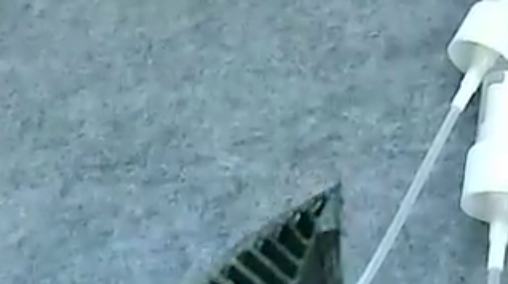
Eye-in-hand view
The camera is 7.9in above the table.
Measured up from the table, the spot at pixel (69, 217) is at 0.0in.
